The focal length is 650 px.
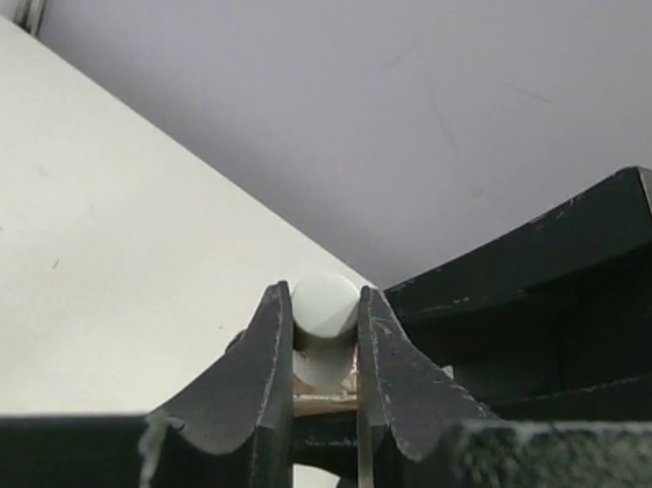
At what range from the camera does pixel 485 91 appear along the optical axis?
73.9 centimetres

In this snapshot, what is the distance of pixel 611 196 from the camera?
15.9cm

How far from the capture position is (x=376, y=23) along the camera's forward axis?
749 millimetres

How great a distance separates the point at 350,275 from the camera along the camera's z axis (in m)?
0.84

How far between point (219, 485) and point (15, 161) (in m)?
0.74

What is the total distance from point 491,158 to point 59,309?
1.659 ft

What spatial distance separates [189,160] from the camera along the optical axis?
844 mm

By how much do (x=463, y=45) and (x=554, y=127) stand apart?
140mm

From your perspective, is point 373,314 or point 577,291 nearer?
point 373,314

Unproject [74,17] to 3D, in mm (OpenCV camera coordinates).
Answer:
(-351, -317, 895)

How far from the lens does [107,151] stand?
78.2cm

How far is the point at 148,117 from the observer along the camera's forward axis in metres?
0.92

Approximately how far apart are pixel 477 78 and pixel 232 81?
32.1 centimetres

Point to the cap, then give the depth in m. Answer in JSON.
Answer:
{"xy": [326, 304], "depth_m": 0.137}

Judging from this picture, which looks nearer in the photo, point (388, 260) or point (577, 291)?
point (577, 291)

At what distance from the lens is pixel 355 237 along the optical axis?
2.918ft

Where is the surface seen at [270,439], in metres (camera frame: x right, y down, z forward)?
(-0.006, 0.022, 0.074)

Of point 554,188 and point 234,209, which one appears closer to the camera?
point 554,188
